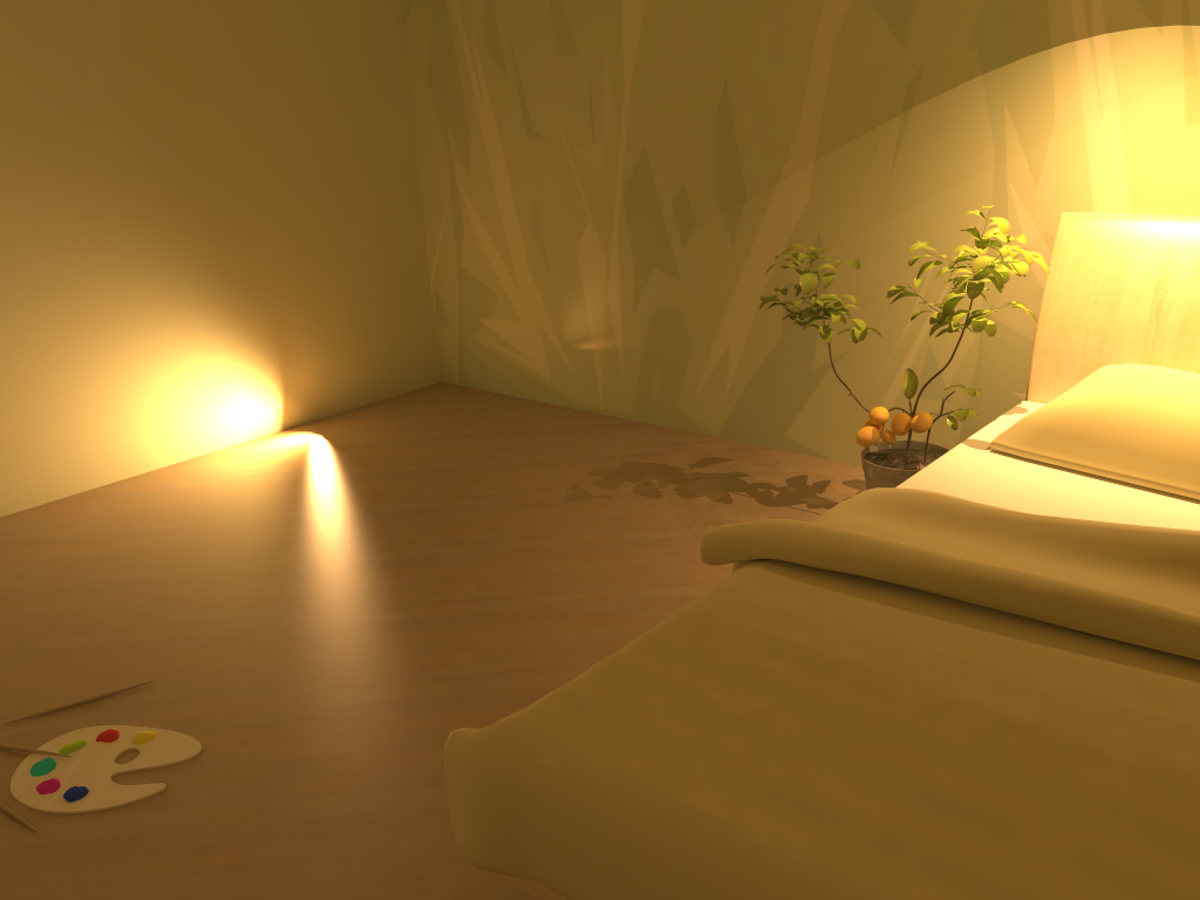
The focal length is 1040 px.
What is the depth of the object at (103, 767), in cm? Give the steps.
Opposite edges: (10, 781), (201, 748)
Actual size ~ 40.5 cm
Apparent size = sqrt((201 - 10)**2 + (781 - 748)**2) = 194 px
Depth = focal length * actual size / apparent size = 1040 * 40.5 / 194 = 217.1 cm
